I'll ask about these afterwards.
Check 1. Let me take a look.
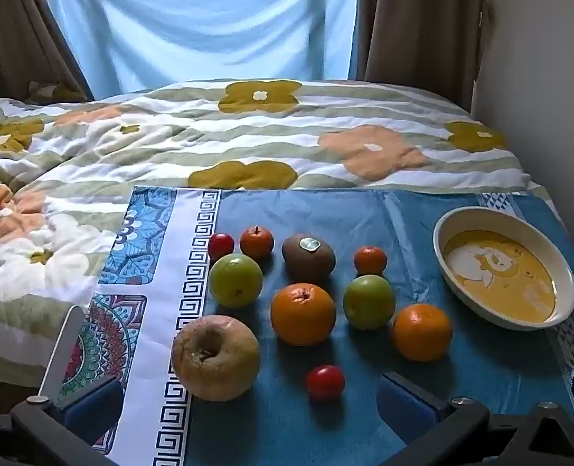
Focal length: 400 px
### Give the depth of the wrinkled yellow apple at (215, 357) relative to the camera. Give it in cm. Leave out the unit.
29.3

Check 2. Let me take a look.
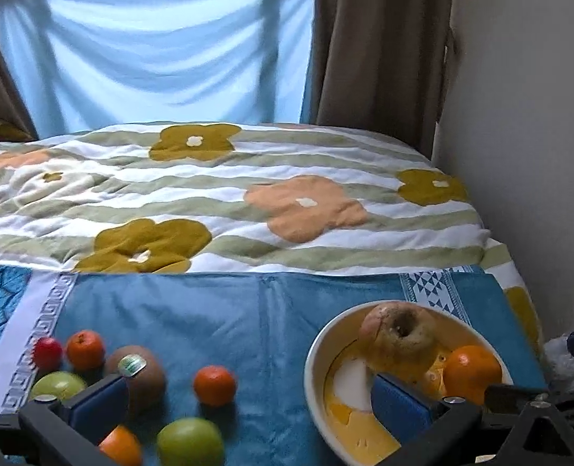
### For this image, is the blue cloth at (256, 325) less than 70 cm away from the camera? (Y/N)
Y

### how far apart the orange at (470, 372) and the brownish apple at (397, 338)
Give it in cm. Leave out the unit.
8.0

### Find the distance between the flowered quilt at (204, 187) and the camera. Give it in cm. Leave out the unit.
99.0

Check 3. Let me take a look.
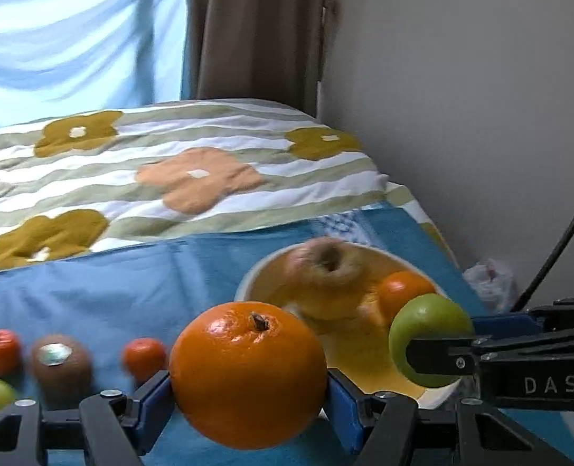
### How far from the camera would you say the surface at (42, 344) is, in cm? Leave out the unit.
25.0

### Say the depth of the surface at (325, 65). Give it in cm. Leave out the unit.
146.8

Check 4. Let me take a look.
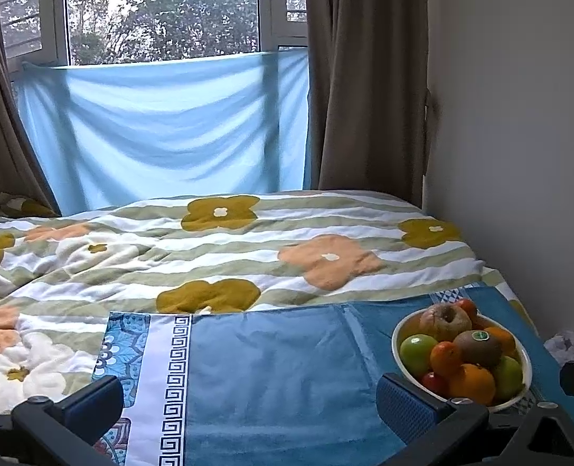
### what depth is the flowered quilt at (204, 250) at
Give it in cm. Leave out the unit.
117.6

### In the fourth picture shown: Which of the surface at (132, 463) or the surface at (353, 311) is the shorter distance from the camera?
surface at (132, 463)

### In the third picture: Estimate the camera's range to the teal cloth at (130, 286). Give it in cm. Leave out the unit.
35.9

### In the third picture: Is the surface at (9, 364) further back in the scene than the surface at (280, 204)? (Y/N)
N

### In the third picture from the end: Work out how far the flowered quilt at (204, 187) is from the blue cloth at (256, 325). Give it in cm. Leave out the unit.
65.8

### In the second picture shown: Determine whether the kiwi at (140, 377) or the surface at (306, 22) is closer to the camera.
kiwi at (140, 377)

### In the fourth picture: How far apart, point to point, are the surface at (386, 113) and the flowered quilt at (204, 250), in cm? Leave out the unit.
102.8

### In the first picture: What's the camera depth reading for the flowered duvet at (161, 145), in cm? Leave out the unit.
107.6

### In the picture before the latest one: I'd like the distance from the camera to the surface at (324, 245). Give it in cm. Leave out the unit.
33.6

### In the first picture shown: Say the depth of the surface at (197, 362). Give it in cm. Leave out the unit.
28.8

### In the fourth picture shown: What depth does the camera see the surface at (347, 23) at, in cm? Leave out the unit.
143.3

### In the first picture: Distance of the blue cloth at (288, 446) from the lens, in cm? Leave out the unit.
28.9

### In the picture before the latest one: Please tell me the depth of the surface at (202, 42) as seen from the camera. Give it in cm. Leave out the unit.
137.4

